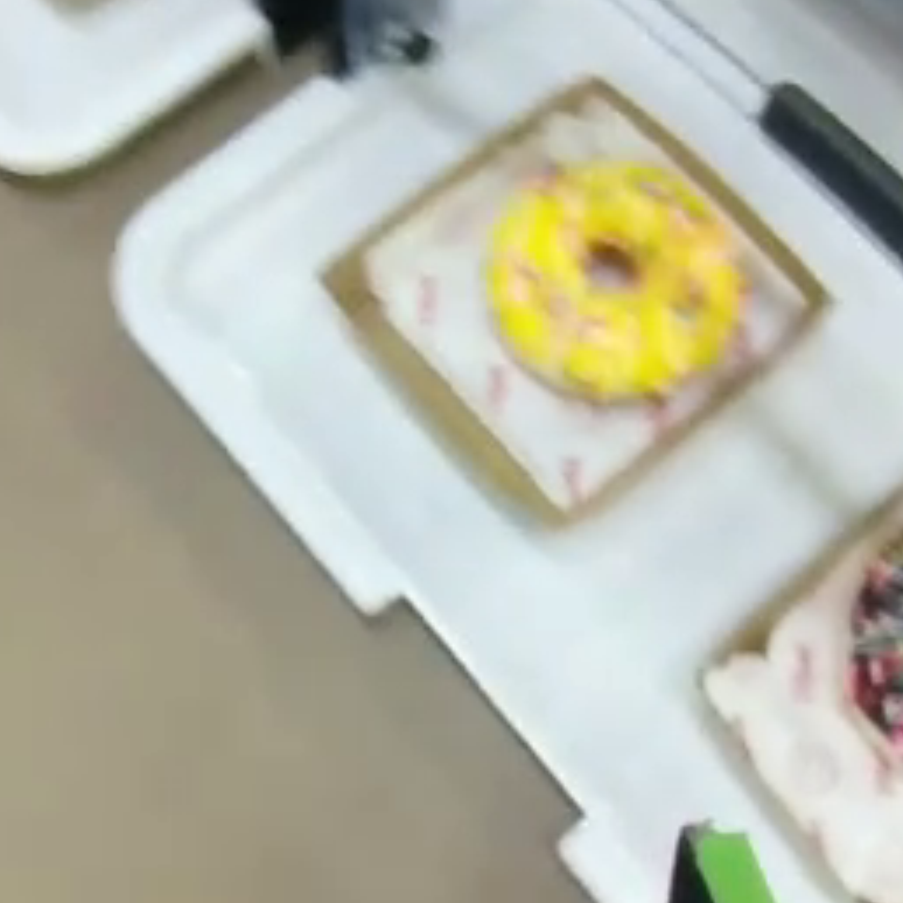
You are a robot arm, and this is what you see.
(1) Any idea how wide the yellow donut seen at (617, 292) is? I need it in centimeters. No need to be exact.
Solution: 9 cm
